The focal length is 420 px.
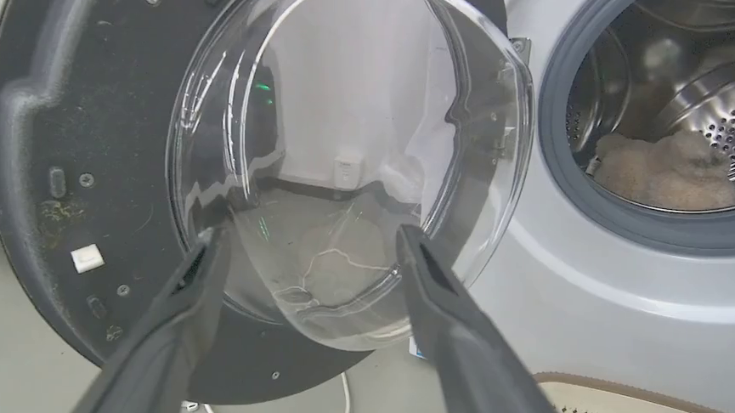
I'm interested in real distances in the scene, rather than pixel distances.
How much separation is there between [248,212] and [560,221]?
1.470 ft

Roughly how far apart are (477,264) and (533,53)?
0.27m

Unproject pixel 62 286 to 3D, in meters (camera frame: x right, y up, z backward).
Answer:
(-0.181, -0.048, -0.225)

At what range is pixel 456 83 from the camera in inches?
13.61

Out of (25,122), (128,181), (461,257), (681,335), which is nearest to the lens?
(25,122)

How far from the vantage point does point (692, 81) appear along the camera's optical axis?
0.76 m

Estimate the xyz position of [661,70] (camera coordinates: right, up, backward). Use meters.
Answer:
(0.512, 0.238, -0.770)

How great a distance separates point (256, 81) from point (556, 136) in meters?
0.40

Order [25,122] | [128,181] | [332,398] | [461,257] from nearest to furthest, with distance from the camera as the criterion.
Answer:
1. [25,122]
2. [128,181]
3. [461,257]
4. [332,398]

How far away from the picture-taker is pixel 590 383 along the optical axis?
0.55 m

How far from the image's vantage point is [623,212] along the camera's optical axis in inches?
21.05

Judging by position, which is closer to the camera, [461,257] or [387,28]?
[387,28]

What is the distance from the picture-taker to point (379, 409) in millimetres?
684

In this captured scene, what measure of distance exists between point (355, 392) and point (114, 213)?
0.59 m

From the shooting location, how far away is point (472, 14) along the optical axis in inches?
11.57

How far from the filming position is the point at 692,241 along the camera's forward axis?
511mm

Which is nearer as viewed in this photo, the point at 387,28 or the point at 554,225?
the point at 387,28

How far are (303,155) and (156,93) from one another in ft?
0.32

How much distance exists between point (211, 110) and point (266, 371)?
9.19 inches

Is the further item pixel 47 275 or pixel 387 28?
pixel 387 28

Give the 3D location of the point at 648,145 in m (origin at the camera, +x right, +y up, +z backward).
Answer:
(0.453, 0.098, -0.715)

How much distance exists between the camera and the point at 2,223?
7.98 inches

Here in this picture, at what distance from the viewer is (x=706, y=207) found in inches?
24.33
